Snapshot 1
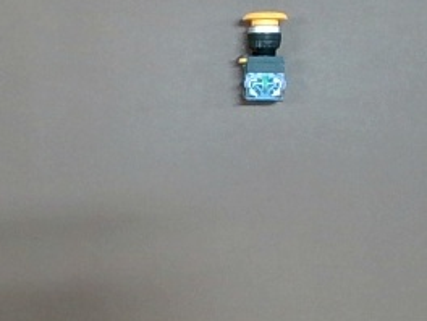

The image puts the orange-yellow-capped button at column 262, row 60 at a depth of 55.4 centimetres.
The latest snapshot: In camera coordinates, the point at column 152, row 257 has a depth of 58.3 centimetres.
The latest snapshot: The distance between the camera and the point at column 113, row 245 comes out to 58.0 centimetres.
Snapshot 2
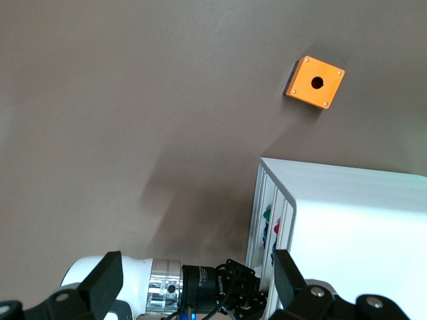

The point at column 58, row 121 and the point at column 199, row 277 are 44.1 centimetres apart.
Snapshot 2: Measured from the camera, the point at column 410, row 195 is 36.7 centimetres away.
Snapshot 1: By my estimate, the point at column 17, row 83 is 56.6 centimetres from the camera.
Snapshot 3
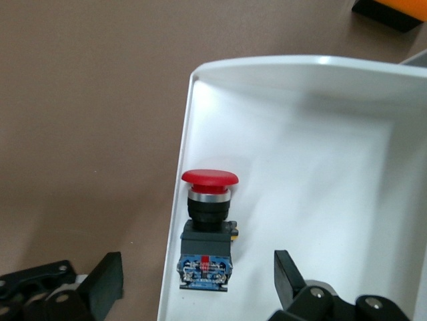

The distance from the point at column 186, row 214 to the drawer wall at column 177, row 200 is 1.1 centimetres.
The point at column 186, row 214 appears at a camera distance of 17.8 centimetres.
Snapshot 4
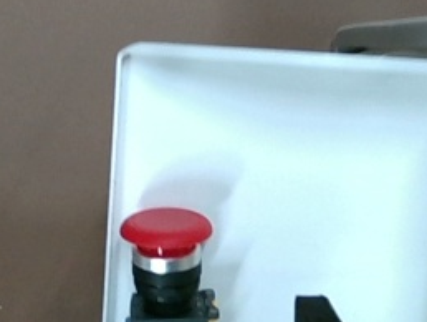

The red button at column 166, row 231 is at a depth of 24.9 centimetres.
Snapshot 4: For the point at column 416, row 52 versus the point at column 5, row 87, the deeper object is the point at column 5, row 87.
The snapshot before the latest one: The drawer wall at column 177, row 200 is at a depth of 17.9 centimetres.
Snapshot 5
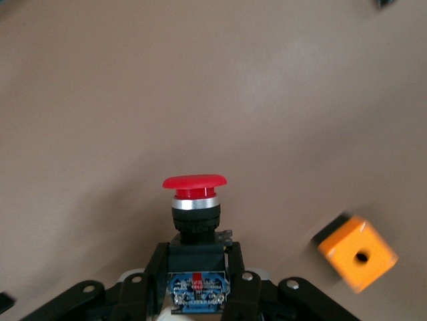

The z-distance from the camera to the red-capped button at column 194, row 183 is 14.1 centimetres.
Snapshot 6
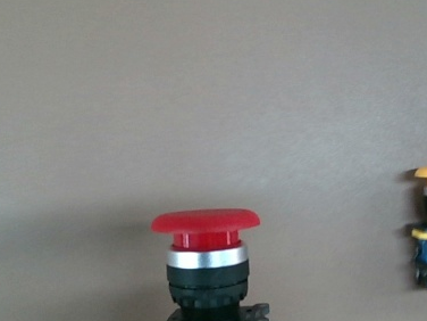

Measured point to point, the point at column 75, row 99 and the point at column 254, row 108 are 11.6 centimetres apart.
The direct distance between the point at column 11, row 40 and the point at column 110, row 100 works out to 7.6 centimetres.
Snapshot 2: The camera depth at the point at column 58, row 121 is 55.3 centimetres.
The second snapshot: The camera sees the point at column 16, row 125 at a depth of 55.7 centimetres.
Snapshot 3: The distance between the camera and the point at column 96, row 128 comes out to 34.8 centimetres.
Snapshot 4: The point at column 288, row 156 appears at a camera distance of 27.5 centimetres.
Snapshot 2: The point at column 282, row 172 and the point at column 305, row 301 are 33.4 centimetres apart.
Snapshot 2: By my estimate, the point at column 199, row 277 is 39.3 centimetres from the camera.
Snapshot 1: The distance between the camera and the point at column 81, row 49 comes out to 56.9 centimetres.
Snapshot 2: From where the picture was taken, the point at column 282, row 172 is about 42.1 centimetres away.
